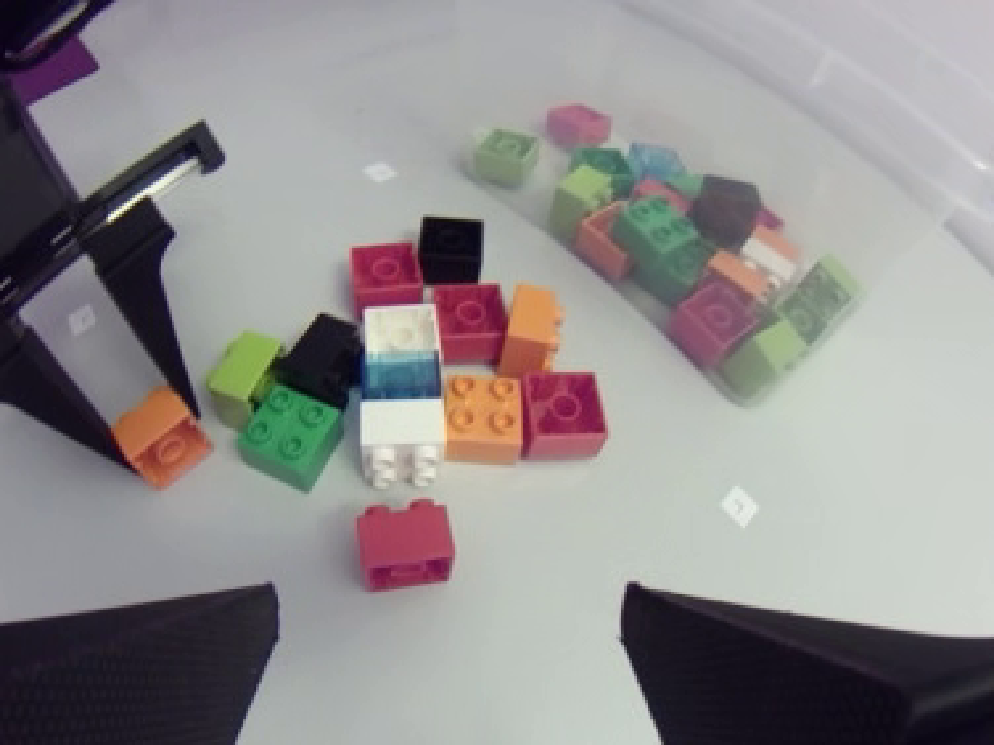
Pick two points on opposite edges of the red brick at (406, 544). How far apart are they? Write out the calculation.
Real span ≈ 3.2 cm
Opposite edges: (359, 550), (453, 540)
Apparent span = √((453 − 359)² + (550 − 540)²) = 95 px
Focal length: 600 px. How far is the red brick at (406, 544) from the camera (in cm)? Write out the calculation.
Depth = focal length × real span / apparent span = 600 × 3.2 / 95 = 20.2 cm
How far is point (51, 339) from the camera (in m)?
0.271
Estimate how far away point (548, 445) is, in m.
0.240
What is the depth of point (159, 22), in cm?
49.8
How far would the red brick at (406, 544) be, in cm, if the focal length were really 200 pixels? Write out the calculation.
Depth = focal length × real span / apparent span = 200 × 3.2 / 95 = 6.7 cm
